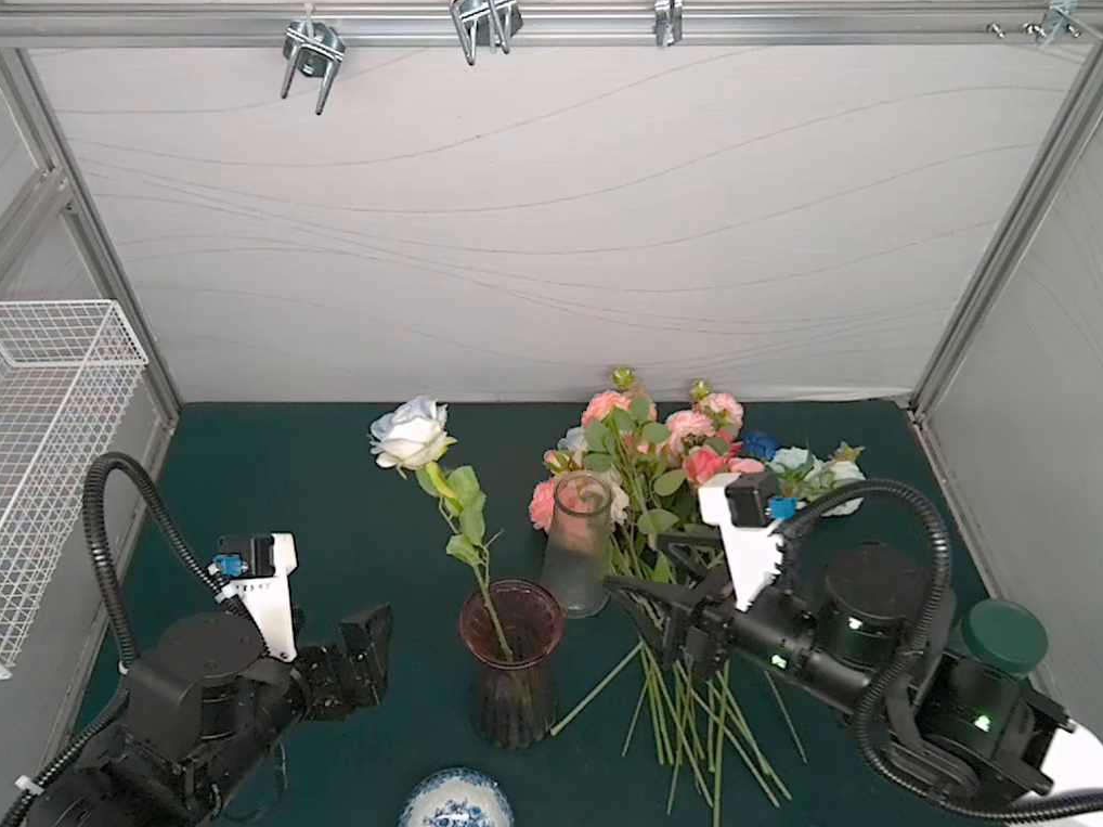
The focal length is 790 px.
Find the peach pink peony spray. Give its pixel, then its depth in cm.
(554, 462), 107.5 cm
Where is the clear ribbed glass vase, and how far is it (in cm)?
(576, 561), 97.1 cm
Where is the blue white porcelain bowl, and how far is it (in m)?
(457, 826), 0.833 m
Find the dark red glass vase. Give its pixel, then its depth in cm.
(511, 625), 80.9 cm
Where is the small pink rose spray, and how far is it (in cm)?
(620, 423), 110.8 cm
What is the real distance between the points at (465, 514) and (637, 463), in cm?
41.2
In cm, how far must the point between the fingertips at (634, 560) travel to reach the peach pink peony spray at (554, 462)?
44.5
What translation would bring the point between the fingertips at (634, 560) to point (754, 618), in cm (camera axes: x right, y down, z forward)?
7.3, 3.2, -8.3
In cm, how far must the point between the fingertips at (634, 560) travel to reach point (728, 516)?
11.5
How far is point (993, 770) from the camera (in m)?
0.462
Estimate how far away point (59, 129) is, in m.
0.928
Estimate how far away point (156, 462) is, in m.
1.224
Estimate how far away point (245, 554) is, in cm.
54.6
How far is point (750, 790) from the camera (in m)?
0.861
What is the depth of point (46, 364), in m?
0.828
